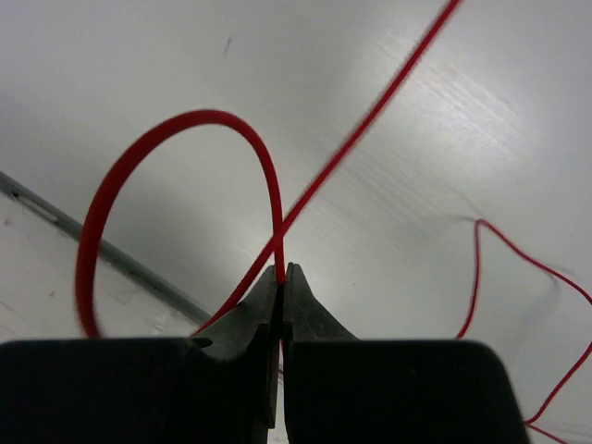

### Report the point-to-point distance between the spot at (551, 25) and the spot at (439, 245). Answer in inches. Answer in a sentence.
The straight-line distance between the spot at (551, 25) and the spot at (439, 245) is 7 inches.

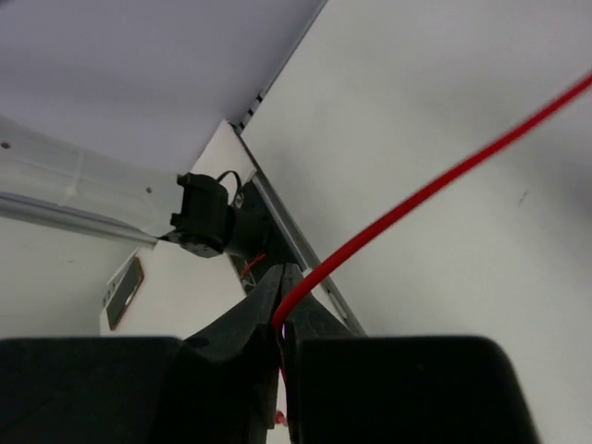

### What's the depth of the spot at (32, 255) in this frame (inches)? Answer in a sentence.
The range from the camera to the spot at (32, 255) is 30 inches.

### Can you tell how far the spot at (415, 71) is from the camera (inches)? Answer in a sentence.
Seen from the camera, the spot at (415, 71) lies at a depth of 16 inches.

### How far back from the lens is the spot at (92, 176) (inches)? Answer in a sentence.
The spot at (92, 176) appears at a camera distance of 13 inches.

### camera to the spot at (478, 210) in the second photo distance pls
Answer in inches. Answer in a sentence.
The z-distance from the camera to the spot at (478, 210) in the second photo is 12 inches.

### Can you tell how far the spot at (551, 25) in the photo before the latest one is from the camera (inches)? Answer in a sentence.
By my estimate, the spot at (551, 25) in the photo before the latest one is 10 inches from the camera.

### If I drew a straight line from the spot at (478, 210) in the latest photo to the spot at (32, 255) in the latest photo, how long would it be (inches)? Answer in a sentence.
The distance separating the spot at (478, 210) in the latest photo and the spot at (32, 255) in the latest photo is roughly 33 inches.

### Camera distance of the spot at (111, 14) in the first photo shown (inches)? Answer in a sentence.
The spot at (111, 14) in the first photo shown sits 10 inches from the camera.

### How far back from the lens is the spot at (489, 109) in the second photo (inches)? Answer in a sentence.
In camera coordinates, the spot at (489, 109) in the second photo has a depth of 13 inches.

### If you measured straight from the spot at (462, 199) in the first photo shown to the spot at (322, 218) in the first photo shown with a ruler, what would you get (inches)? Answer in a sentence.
The actual distance between the spot at (462, 199) in the first photo shown and the spot at (322, 218) in the first photo shown is close to 4 inches.

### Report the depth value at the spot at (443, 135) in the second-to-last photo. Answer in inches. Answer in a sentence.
In camera coordinates, the spot at (443, 135) in the second-to-last photo has a depth of 11 inches.

